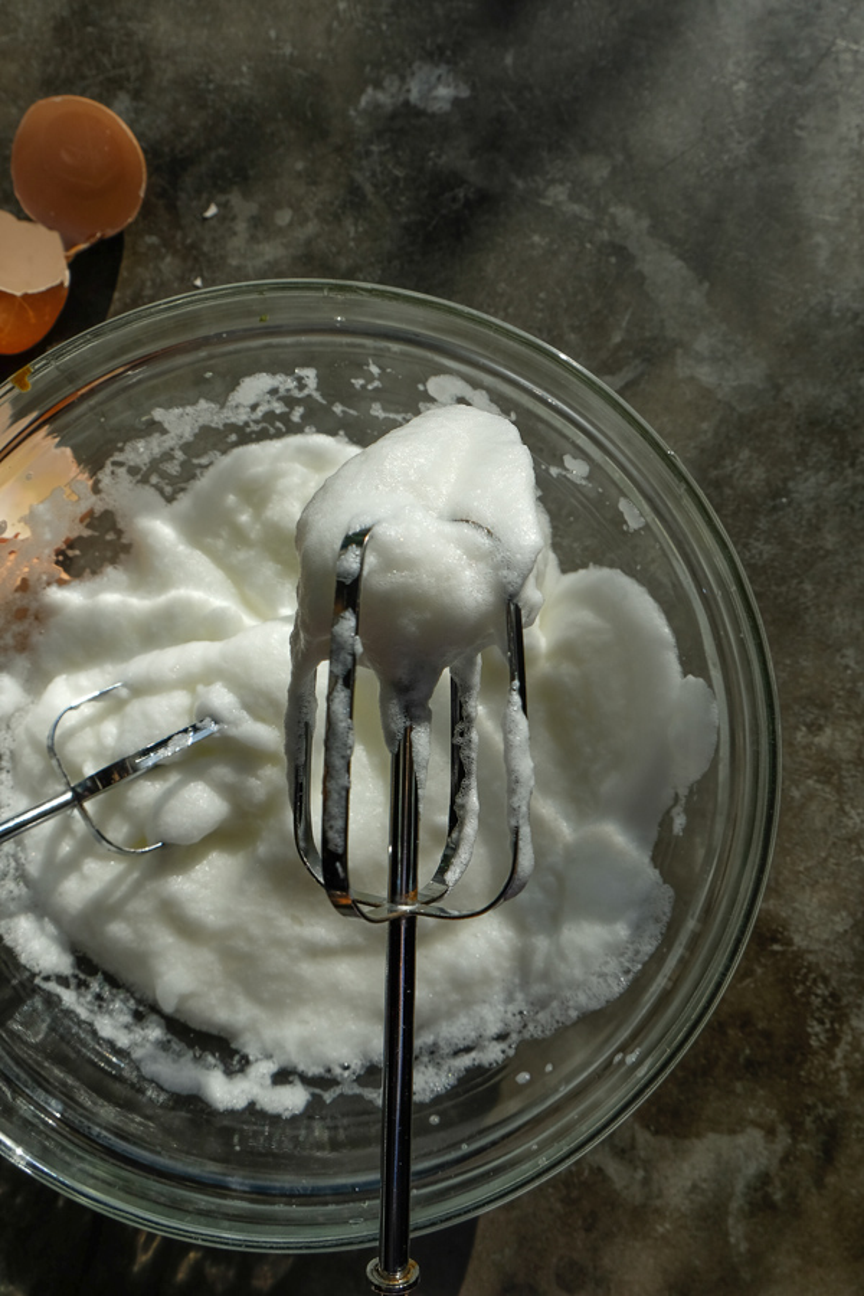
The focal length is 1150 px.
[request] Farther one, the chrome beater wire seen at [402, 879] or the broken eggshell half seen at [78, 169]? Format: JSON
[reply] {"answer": "broken eggshell half"}
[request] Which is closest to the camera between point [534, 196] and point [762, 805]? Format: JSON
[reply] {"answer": "point [762, 805]"}
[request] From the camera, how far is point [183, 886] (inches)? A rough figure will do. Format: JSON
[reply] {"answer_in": 12}
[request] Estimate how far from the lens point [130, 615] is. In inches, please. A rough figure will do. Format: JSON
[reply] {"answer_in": 13}
